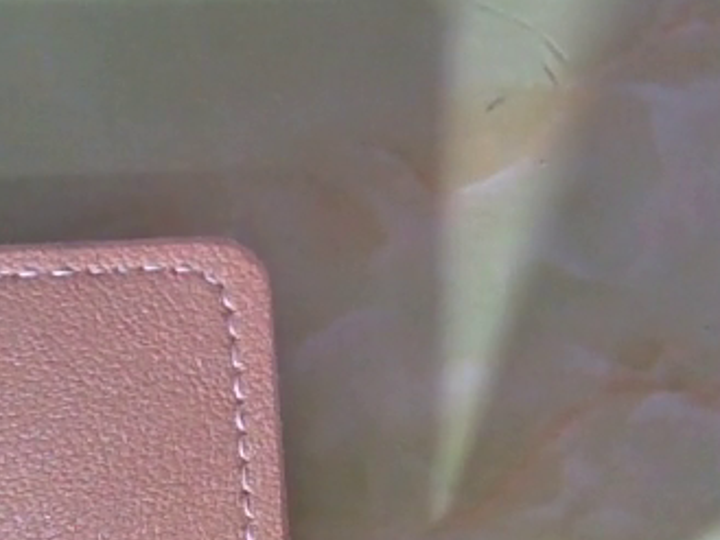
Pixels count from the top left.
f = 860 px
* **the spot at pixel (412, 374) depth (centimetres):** 8.8
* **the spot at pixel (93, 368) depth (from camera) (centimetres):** 8.2
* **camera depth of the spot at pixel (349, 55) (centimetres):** 8.3
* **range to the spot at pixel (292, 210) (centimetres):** 8.5
